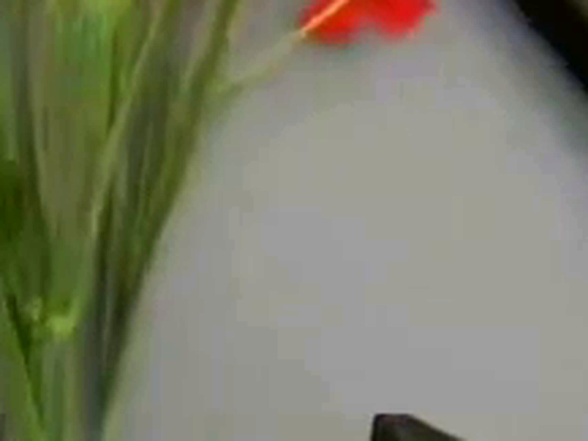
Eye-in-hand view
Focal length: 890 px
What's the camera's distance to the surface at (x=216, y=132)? 8.8 in.
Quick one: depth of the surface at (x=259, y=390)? 8.3 in.
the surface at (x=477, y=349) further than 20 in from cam Nope.
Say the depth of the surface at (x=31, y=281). 7.0 in.
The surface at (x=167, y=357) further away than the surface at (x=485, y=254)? Nope.
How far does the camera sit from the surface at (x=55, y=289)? 7.0 in.
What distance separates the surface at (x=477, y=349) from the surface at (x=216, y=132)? 3.3 in.
